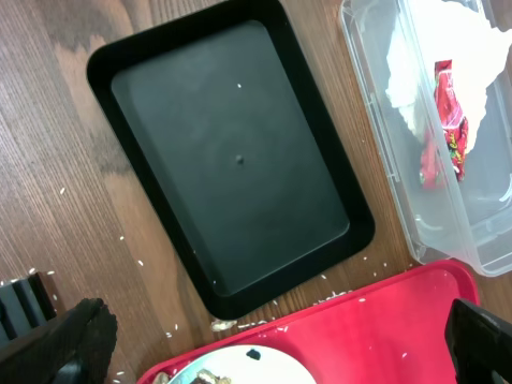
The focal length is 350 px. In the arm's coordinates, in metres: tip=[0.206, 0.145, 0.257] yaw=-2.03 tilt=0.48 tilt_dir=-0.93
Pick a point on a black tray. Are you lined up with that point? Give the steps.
Black tray: at (202, 84)
Spot straight below the gripper: (219, 217)
Offset right in the image ~ -0.018 m
Offset up in the image ~ 0.134 m
Image right, in the arm's axes = (cos(yaw), sin(yaw)) = (cos(-2.03), sin(-2.03)) = (-0.443, -0.896)
Image up, in the arm's axes = (-sin(yaw), cos(yaw)) = (0.896, -0.443)
Move = offset right * image right + offset up * image up = -0.018 * (-0.443, -0.896) + 0.134 * (0.896, -0.443) = (0.128, -0.043) m
Goal = tip + move = (0.206, 0.145) + (0.128, -0.043) = (0.334, 0.102) m
Distance to move = sqrt(0.128**2 + (-0.043)**2) = 0.135 m
Lined up (within 0.02 m)? 0.135 >= 0.02, so no
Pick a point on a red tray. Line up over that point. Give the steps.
Red tray: at (364, 338)
Spot straight below the gripper: (219, 217)
Offset right in the image ~ 0.166 m
Offset up in the image ~ -0.141 m
Image right, in the arm's axes = (cos(yaw), sin(yaw)) = (cos(-2.03), sin(-2.03)) = (-0.443, -0.896)
Image up, in the arm's axes = (-sin(yaw), cos(yaw)) = (0.896, -0.443)
Move = offset right * image right + offset up * image up = 0.166 * (-0.443, -0.896) + (-0.141) * (0.896, -0.443) = (-0.200, -0.086) m
Goal = tip + move = (0.206, 0.145) + (-0.200, -0.086) = (0.006, 0.059) m
Distance to move = sqrt((-0.200)**2 + (-0.086)**2) = 0.218 m
Lined up before the move (within 0.02 m)? 0.218 >= 0.02, so no
